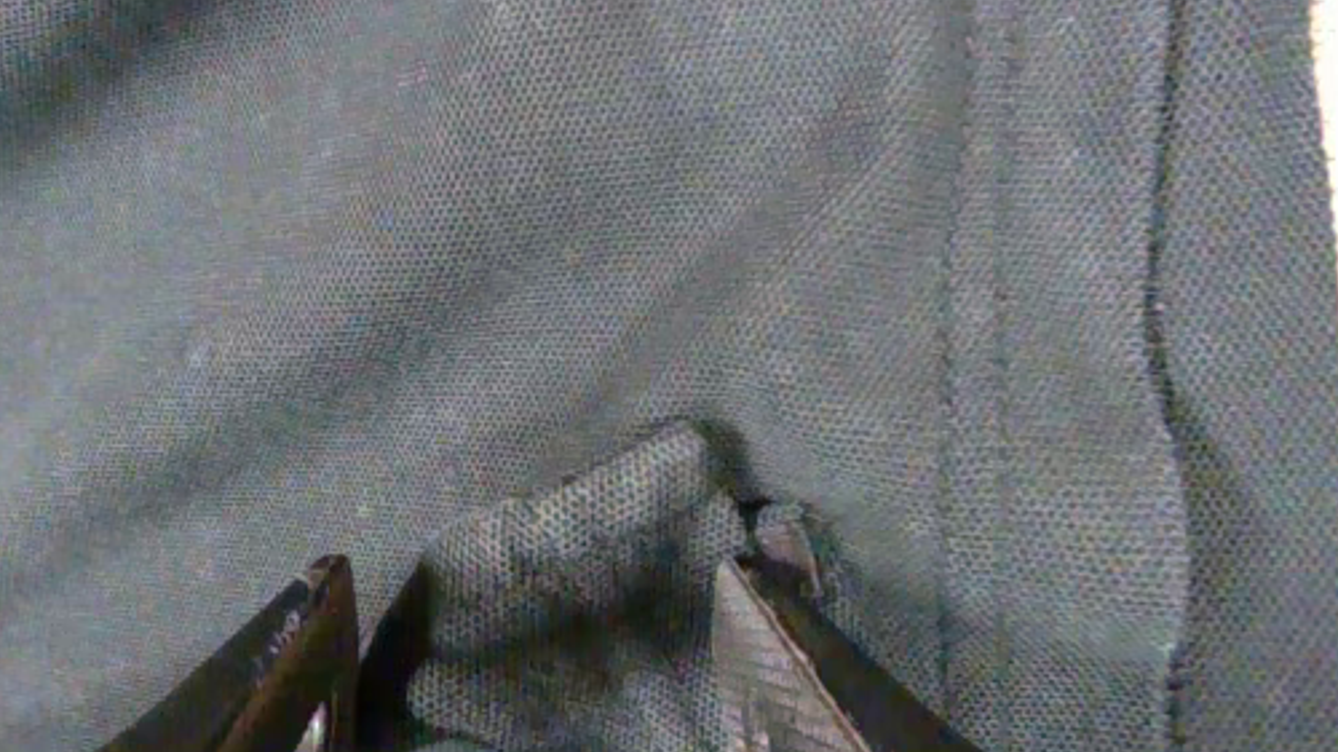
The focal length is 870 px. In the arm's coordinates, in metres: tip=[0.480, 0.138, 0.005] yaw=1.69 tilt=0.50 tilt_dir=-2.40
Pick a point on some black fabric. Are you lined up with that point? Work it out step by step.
Black fabric: at (341, 151)
Going straight down, the gripper lands at: (567, 584)
Offset right in the picture ≈ -0.033 m
Offset up in the picture ≈ 0.051 m
Picture right, in the arm's axes = (cos(yaw), sin(yaw)) = (cos(1.69), sin(1.69)) = (-0.119, 0.993)
Picture up, in the arm's axes = (-sin(yaw), cos(yaw)) = (-0.993, -0.119)
Move = offset right × picture right + offset up × picture up = -0.033 × (-0.119, 0.993) + 0.051 × (-0.993, -0.119) = (-0.047, -0.039) m
New position = tip + move = (0.480, 0.138) + (-0.047, -0.039) = (0.433, 0.099) m
Distance to move = √((-0.047)² + (-0.039)²) = 0.061 m
Lined up (within 0.02 m)? 0.061 ≥ 0.02, so no
